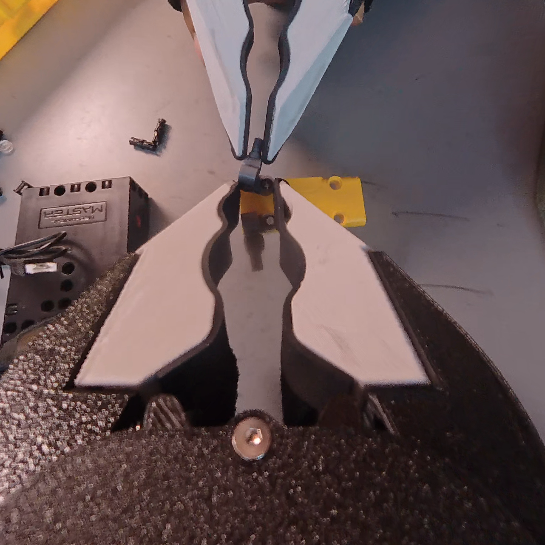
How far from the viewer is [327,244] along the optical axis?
0.10 metres

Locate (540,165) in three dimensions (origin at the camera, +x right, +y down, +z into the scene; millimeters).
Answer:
(141, -58, 177)

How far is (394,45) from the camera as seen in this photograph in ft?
0.65

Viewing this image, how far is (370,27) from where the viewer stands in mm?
200

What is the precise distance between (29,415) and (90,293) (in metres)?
0.03

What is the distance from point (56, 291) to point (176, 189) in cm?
7.8

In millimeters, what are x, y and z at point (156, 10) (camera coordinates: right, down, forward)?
(-82, -186, 212)

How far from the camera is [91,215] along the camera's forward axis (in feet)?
0.53

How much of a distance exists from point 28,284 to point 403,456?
0.550 feet

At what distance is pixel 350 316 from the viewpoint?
8.0 centimetres

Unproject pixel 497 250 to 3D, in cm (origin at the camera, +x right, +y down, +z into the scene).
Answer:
(11.1, -1.3, 17.4)

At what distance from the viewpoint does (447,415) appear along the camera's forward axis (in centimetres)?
6.5

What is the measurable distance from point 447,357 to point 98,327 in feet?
0.24

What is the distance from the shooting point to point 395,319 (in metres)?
0.08

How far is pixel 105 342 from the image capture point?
73 millimetres

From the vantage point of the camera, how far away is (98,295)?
0.270 ft
